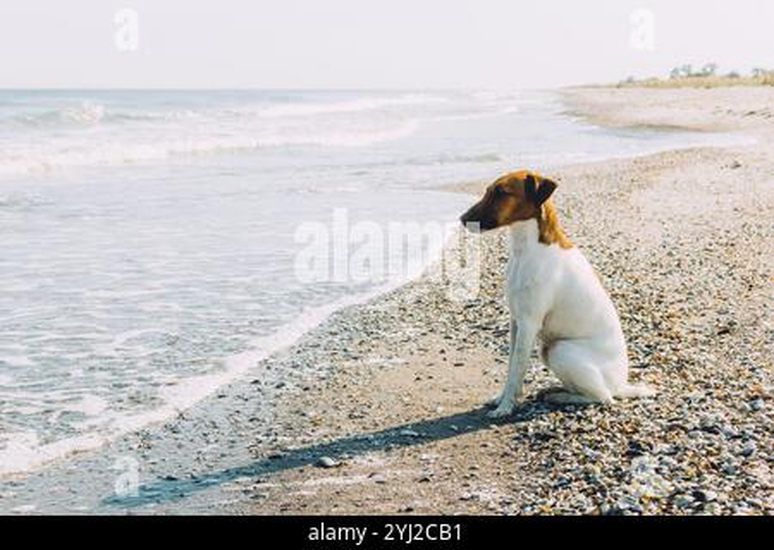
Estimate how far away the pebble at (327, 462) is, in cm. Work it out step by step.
Edge pixels: (317, 460), (339, 465)
True size ~ 12.8 cm
Size in the image = sqrt((339 - 317)**2 + (465 - 460)**2) = 23 px
Focal length ~ 880 px
Depth = focal length * true size / size in the image = 880 * 12.8 / 23 = 489.7 cm
